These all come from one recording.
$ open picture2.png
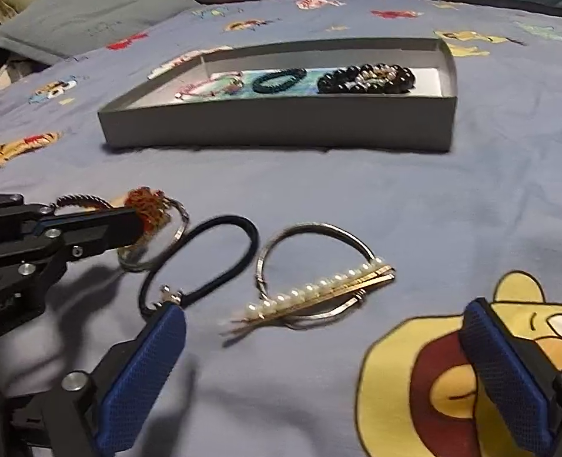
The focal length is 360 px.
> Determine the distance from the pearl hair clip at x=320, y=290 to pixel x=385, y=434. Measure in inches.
approximately 2.3 inches
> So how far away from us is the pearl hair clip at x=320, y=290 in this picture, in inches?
approximately 5.3 inches
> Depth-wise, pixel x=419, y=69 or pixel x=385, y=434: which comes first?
pixel x=385, y=434
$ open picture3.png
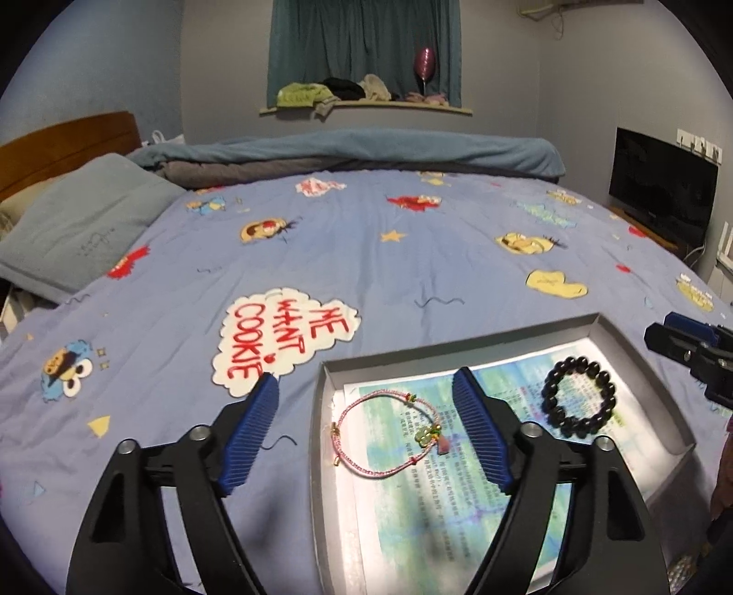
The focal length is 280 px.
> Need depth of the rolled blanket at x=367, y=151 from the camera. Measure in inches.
approximately 36.0 inches
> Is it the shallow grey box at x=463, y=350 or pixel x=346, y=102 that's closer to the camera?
the shallow grey box at x=463, y=350
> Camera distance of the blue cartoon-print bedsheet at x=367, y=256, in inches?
approximately 16.4 inches
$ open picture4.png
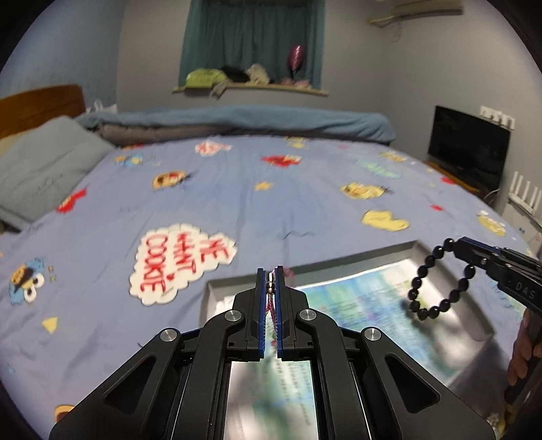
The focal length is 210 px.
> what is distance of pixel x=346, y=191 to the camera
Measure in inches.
approximately 18.7 inches
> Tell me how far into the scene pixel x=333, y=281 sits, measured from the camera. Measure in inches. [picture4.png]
approximately 9.5 inches
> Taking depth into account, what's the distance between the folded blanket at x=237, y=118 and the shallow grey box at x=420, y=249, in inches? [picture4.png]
approximately 37.1 inches
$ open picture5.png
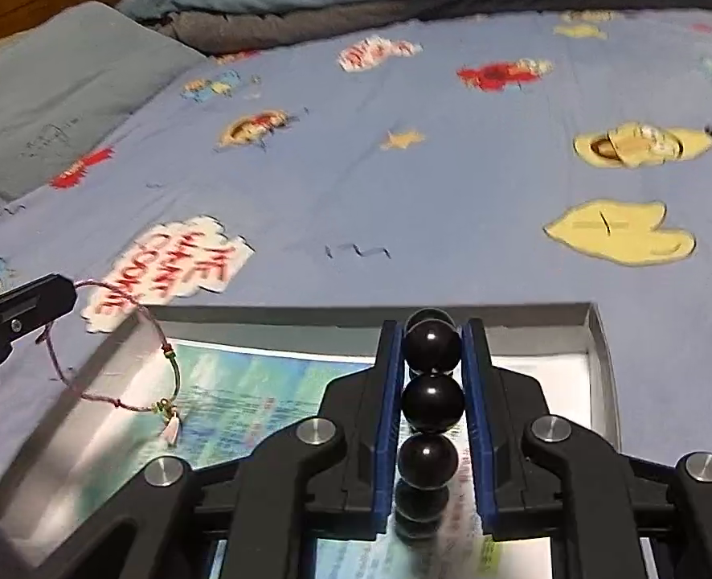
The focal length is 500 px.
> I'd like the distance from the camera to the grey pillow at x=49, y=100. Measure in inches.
approximately 31.3 inches
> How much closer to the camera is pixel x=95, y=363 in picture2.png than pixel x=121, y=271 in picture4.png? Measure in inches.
3.6 inches
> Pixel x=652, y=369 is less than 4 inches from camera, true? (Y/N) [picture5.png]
N
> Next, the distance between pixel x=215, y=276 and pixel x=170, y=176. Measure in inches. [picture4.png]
approximately 15.1 inches
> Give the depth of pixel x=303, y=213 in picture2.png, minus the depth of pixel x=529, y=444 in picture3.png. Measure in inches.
4.2 inches
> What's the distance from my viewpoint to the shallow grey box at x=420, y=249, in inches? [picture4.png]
approximately 9.8 inches
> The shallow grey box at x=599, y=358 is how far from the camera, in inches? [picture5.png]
approximately 7.6 inches
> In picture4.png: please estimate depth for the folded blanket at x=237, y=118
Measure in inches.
approximately 36.0 inches
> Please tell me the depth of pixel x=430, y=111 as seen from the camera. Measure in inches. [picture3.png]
approximately 70.0 inches
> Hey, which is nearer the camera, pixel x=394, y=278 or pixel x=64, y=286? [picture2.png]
pixel x=394, y=278
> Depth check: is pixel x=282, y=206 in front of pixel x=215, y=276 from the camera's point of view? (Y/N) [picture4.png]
N
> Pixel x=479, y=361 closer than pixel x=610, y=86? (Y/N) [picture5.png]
Y
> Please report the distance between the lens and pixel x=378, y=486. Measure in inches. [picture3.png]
approximately 6.3 inches
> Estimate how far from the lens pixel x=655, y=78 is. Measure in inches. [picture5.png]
approximately 18.5 inches
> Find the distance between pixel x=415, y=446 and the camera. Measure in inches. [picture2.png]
approximately 3.6 inches
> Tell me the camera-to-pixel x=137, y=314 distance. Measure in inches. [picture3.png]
approximately 11.5 inches
